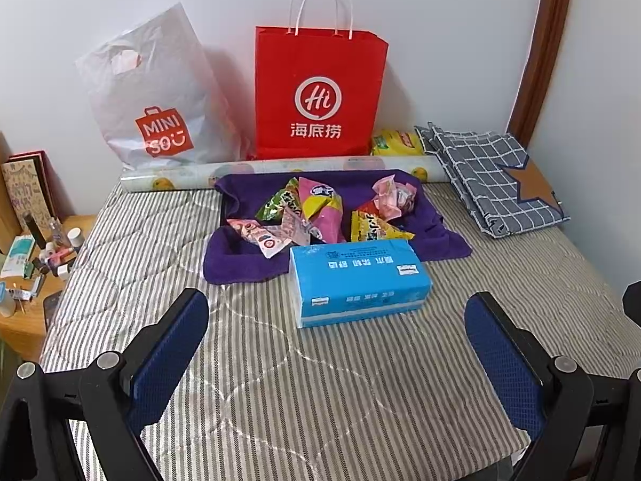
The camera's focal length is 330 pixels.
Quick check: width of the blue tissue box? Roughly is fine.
4 inches
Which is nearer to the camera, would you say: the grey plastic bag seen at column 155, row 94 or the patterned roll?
The grey plastic bag
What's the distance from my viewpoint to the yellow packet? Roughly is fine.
28 inches
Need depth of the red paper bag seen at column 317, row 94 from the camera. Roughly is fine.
23 inches
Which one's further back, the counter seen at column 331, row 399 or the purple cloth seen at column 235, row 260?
The purple cloth
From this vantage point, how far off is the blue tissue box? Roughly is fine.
14 inches
